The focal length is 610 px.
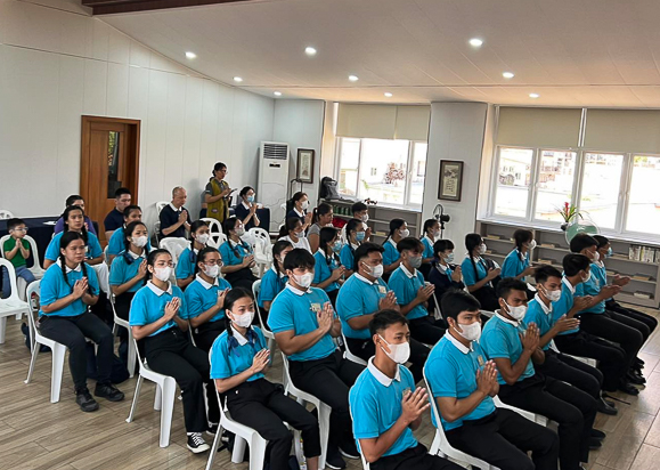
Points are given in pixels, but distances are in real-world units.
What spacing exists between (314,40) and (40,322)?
4952 millimetres

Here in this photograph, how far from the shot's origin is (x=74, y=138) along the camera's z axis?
920 centimetres

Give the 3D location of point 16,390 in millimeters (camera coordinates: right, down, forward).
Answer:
(-2373, 1177, 4601)

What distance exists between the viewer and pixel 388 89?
32.8ft

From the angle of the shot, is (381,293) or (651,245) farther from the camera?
(651,245)

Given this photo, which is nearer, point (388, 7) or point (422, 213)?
point (388, 7)

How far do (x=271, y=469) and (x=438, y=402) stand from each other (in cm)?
93

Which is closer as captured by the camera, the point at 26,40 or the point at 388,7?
the point at 388,7

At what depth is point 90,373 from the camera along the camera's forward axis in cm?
480

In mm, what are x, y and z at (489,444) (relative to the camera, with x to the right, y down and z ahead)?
(820, 1076, 3223)

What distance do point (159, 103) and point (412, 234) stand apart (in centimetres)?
525

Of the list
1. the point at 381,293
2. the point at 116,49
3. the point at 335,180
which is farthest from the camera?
the point at 335,180

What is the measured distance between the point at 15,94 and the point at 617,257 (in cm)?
910

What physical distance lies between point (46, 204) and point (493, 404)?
7.66m

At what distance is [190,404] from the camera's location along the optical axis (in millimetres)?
3899

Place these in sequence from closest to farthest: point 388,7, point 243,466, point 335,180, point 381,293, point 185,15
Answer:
point 243,466 < point 381,293 < point 388,7 < point 185,15 < point 335,180

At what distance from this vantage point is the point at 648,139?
30.9ft

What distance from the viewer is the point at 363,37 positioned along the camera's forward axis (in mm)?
7336

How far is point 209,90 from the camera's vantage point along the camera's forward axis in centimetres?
1126

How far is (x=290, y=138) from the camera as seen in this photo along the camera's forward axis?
504 inches

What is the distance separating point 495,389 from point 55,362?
3.11m

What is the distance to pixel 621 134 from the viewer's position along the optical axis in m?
9.63

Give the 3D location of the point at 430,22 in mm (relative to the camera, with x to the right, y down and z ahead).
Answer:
(1069, -2269, 6518)
